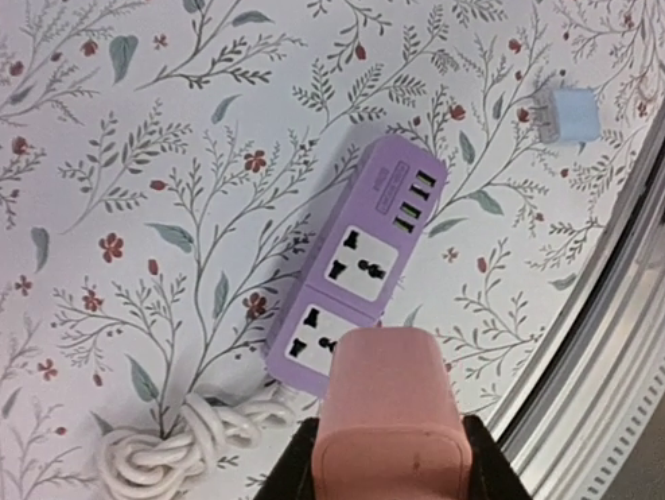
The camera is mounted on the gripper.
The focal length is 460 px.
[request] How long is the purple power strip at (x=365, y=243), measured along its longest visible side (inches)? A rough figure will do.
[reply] Approx. 6 inches.
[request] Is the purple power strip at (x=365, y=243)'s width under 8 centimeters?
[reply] Yes.
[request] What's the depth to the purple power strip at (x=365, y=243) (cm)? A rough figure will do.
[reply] Approx. 26 centimeters.
